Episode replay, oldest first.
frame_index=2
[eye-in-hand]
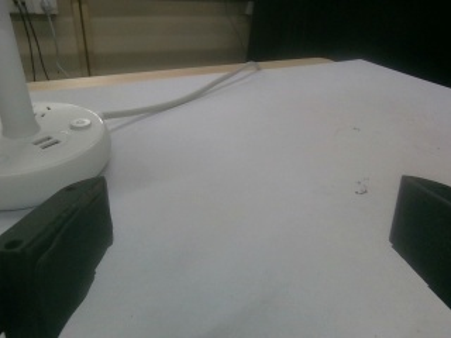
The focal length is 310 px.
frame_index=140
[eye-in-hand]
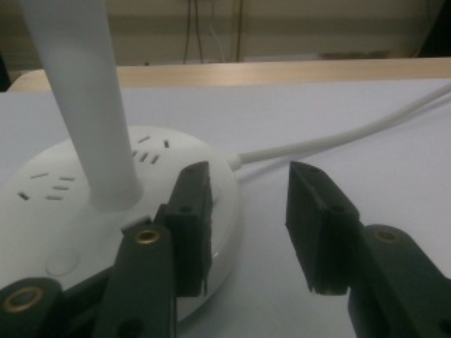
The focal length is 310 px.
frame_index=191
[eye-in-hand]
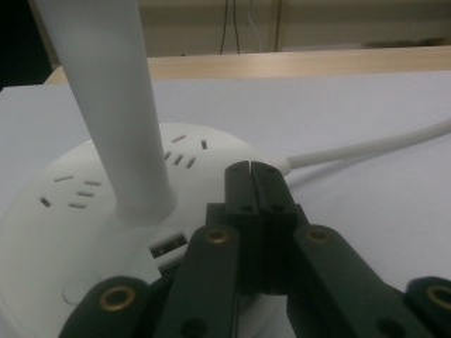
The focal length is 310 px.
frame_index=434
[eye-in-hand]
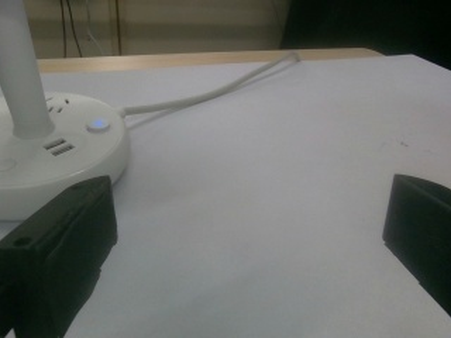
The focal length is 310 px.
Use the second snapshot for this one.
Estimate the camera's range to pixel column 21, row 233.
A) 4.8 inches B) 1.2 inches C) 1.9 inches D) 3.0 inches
A)
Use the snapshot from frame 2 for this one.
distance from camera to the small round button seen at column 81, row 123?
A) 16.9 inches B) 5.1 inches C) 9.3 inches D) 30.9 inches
C)
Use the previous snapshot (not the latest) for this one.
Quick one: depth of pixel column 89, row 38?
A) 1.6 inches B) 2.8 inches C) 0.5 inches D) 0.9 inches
B)
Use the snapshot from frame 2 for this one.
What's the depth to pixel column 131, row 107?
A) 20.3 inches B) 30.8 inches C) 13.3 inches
C)
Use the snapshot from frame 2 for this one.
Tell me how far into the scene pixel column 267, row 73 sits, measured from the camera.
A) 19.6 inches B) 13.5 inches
A)
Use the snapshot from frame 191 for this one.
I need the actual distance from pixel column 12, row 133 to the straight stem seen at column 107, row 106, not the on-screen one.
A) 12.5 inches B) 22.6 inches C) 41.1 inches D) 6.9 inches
D)
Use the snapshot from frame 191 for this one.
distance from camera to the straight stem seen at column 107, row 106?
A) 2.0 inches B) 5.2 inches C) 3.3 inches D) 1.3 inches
C)
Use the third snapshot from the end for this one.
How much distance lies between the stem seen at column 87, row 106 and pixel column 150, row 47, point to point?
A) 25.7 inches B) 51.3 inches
B)
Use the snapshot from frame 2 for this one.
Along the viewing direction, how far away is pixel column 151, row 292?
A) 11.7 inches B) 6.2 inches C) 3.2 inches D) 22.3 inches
B)
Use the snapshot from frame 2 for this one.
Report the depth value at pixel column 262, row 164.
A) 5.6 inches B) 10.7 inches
B)
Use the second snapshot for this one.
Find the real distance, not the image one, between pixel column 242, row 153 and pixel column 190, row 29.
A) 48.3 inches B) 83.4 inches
A)
